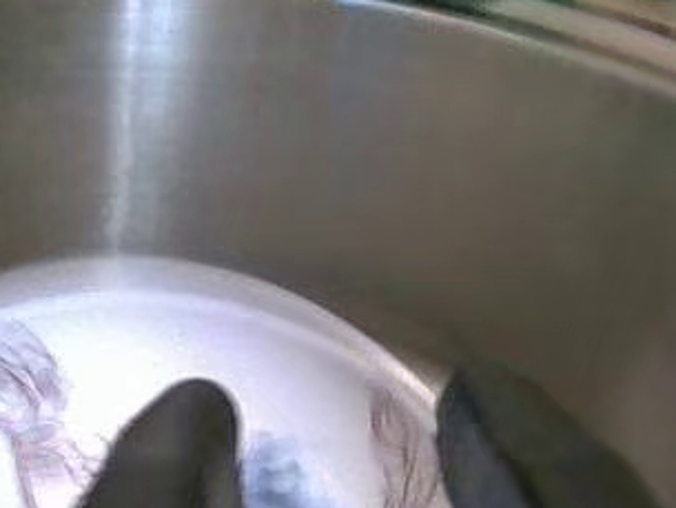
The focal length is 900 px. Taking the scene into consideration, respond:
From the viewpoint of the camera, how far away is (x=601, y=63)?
1.117ft

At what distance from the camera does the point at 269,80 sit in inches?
13.26

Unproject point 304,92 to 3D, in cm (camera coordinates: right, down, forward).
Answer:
(-1.3, -5.9, 33.9)

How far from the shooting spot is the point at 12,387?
0.22m

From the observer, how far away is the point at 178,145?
32.5 centimetres

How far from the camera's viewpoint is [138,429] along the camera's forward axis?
0.08 metres

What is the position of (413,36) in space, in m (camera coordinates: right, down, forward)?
(0.027, -0.079, 0.343)

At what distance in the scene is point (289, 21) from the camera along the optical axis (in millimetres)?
339

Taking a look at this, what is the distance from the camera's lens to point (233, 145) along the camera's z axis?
330mm

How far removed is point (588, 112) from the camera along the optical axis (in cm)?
33.7

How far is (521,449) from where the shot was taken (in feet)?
0.26

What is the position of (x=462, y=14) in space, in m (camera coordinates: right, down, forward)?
(0.045, -0.088, 0.349)
